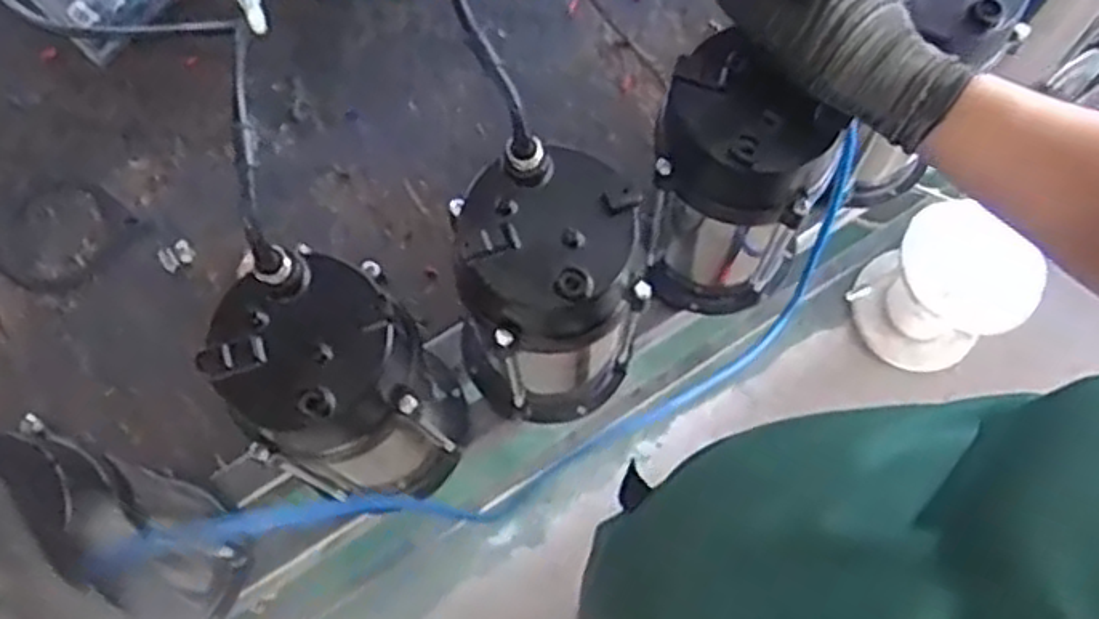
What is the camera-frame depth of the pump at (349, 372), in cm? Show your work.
Opposite edges: (255, 267), (417, 495)
Physical span parallel to the image plane: about 19.8 cm
Apparent span = sqrt((417 - 255)^2 + (495 - 267)^2) = 280 px
Focal length: about 940 px
Depth = focal length * physical span / apparent span = 940 * 19.8 / 280 = 66.5 cm
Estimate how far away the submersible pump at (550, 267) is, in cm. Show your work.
Opposite edges: (548, 145), (548, 423)
Physical span parallel to the image plane: about 20.1 cm
Apparent span = 423 - 145 = 278 px
Depth = focal length * physical span / apparent span = 940 * 20.1 / 278 = 68.0 cm
